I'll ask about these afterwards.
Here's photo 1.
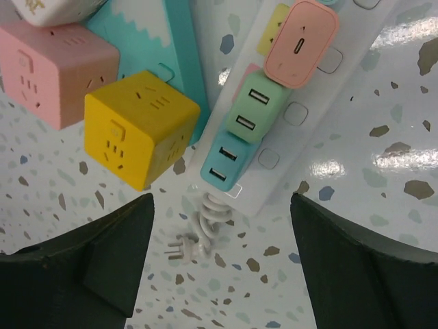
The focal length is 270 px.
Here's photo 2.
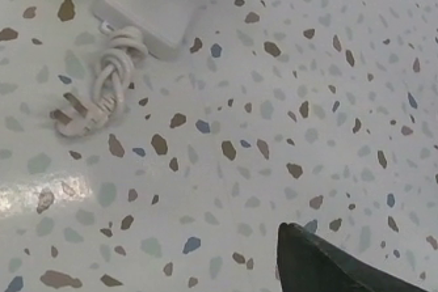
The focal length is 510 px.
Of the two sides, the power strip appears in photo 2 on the left.
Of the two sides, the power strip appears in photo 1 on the right.
